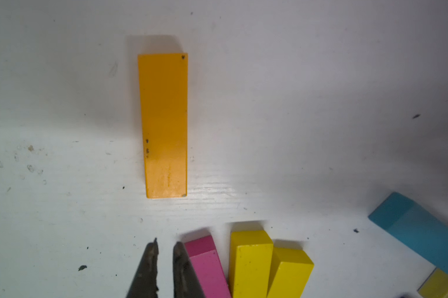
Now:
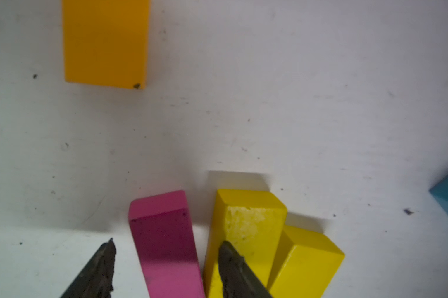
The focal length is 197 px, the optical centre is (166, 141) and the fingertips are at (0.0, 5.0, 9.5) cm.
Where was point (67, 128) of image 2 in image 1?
[142, 211]
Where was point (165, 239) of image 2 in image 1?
[204, 267]
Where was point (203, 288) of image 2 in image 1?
[229, 292]
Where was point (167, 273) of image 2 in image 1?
[207, 285]
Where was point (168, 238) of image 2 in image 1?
[206, 265]
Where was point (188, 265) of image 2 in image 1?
[219, 280]
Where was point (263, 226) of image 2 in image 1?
[260, 254]
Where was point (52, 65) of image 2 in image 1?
[133, 181]
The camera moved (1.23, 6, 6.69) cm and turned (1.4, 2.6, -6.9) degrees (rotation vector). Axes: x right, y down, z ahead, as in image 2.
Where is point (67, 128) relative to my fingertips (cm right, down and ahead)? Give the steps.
Match in image 1: (142, 211)
Lens distortion: small, but non-square pixels can throw off triangulation
Depth by eye ≈ 9.2 cm
Right of the camera = (x - centre x) * depth / focal length = (67 - 166) * 9.2 / 197 = -4.6 cm
Down from the camera = (y - centre y) * depth / focal length = (128 - 141) * 9.2 / 197 = -0.6 cm
Offset = (right, down, depth) - fingertips = (-4.6, -0.6, 9.2) - (0.0, 5.0, 9.5) = (-4.6, -5.6, -0.3) cm
If I closed now, would that point be between the fingertips? no
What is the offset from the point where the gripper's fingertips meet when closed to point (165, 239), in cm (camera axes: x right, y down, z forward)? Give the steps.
Match in image 1: (204, 267)
Lens distortion: small, but non-square pixels can throw off triangulation
Depth by eye ≈ 9.5 cm
Right of the camera ≈ -0.1 cm
Down from the camera ≈ 4.5 cm
Offset = (right, down, depth) - fingertips = (-0.1, 4.5, 9.5) - (0.0, 5.0, 9.5) = (-0.1, -0.5, 0.0) cm
If I closed now, would that point be between the fingertips? yes
